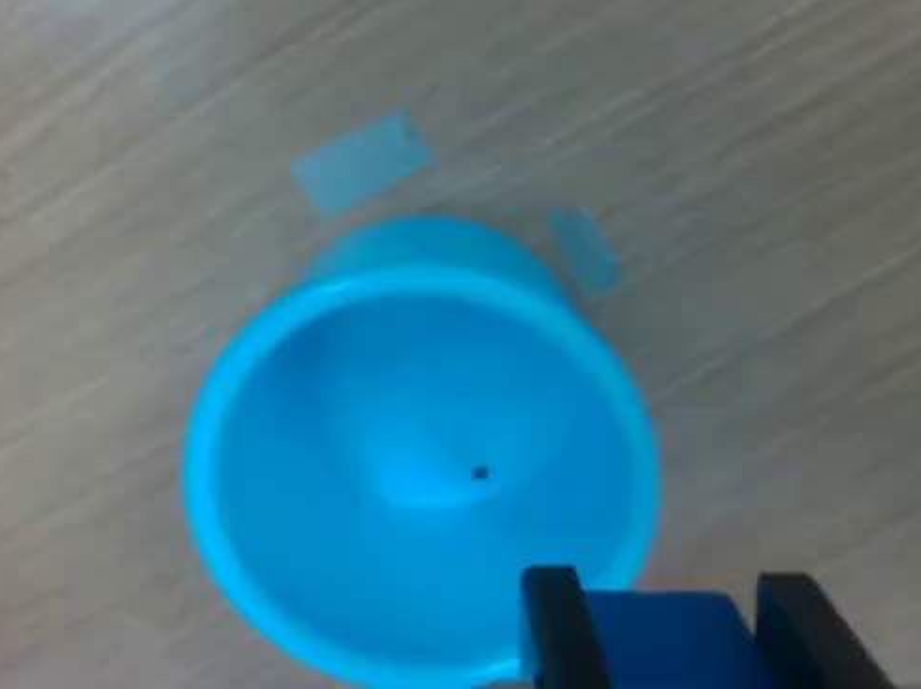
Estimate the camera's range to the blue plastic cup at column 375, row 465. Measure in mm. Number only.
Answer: 314
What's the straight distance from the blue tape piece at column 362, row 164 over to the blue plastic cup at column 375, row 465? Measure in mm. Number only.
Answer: 83
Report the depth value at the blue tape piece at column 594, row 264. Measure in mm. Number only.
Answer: 304
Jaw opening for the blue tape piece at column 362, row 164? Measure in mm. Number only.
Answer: 17
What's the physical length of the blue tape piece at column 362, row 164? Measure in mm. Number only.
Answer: 33
